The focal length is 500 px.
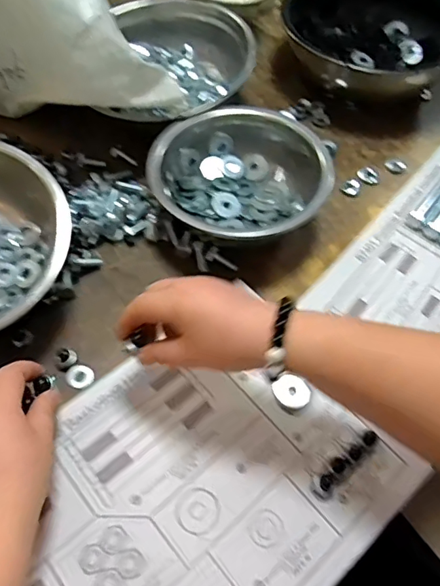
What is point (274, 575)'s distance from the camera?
14.28 inches

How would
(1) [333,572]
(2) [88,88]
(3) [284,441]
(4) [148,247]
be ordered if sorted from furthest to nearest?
(4) [148,247] > (2) [88,88] > (3) [284,441] > (1) [333,572]

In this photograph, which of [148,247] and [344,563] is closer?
[344,563]

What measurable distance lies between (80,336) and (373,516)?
28.0cm

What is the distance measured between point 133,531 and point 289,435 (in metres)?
0.139

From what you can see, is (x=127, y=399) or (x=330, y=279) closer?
(x=127, y=399)

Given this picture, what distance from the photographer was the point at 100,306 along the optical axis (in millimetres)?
472

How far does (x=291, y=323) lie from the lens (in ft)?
1.066

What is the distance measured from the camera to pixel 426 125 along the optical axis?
653mm

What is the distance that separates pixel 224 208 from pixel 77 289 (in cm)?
17.2

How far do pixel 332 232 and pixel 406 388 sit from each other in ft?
0.870

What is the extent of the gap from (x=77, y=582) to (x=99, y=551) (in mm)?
22

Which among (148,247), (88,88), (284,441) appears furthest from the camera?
(148,247)

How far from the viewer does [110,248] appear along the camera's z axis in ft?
1.634

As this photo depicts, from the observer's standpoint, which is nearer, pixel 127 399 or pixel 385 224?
pixel 127 399

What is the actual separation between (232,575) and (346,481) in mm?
108

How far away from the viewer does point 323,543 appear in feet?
1.236

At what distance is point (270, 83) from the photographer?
661mm

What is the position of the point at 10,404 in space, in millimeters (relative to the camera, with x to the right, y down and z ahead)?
(-138, 73, 332)

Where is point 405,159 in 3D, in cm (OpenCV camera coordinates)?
(22.4, -16.2, 61.0)

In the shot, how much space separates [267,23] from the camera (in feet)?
2.418

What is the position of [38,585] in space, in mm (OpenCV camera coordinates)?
(-121, 195, 344)

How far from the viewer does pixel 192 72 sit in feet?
2.081
